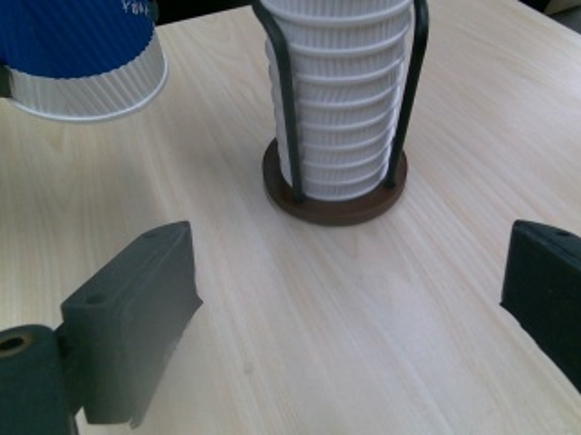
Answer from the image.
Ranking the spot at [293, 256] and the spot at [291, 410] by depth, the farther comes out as the spot at [293, 256].
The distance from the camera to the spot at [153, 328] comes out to 3.0 in.
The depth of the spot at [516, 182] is 11.2 in.
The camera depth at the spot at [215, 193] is 11.7 in.
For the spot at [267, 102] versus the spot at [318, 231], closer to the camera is the spot at [318, 231].
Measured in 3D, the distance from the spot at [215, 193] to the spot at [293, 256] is 3.2 in.
